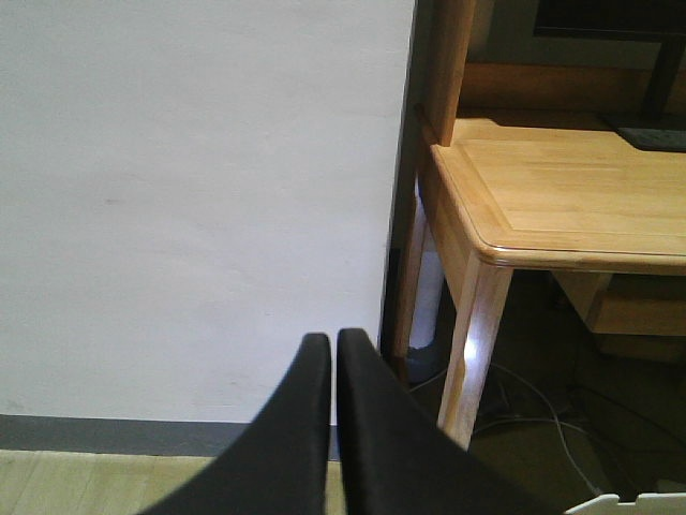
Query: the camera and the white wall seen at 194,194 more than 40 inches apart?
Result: no
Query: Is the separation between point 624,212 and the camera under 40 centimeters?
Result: no
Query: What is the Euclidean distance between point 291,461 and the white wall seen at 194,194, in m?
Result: Straight line: 0.813 meters.
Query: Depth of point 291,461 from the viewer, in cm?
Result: 7.0 centimeters or so.
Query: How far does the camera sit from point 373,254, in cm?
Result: 90.6 centimeters.
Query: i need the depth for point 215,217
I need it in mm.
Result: It's roughly 869 millimeters from the lens.
